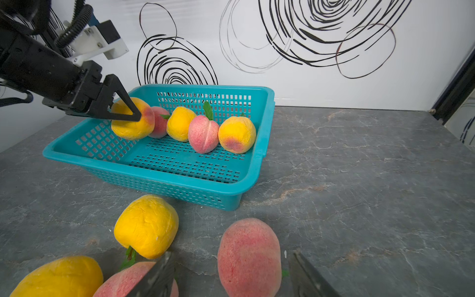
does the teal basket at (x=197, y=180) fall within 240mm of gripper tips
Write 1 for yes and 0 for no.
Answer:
1
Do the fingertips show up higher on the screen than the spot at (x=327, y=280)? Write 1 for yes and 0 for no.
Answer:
1.
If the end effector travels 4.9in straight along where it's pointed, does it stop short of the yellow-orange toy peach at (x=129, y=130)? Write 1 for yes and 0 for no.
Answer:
1
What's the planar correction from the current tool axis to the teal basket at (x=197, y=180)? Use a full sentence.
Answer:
To center the teal basket at (x=197, y=180) on the tool axis, the gripper moves 4.7cm to the left and 3.0cm down.
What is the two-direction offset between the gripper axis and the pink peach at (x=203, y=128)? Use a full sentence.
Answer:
The in-plane displacement from the gripper axis to the pink peach at (x=203, y=128) amounts to 6.5cm to the left and 2.8cm down.
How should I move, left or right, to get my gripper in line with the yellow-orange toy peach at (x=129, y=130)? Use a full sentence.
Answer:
To grasp the yellow-orange toy peach at (x=129, y=130), the jaws have to slide left.
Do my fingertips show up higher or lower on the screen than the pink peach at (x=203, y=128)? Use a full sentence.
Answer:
In the shot, the fingertips appear lower than the pink peach at (x=203, y=128).
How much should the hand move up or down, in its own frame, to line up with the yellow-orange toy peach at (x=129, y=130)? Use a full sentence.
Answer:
The gripper's vertical error to the yellow-orange toy peach at (x=129, y=130), expressed in its own frame, is 2.6cm down.
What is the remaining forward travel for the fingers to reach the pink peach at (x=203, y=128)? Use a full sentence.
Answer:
Ignoring sideways offset, the pink peach at (x=203, y=128) is ahead of the fingertips along the approach axis by 25.2cm.
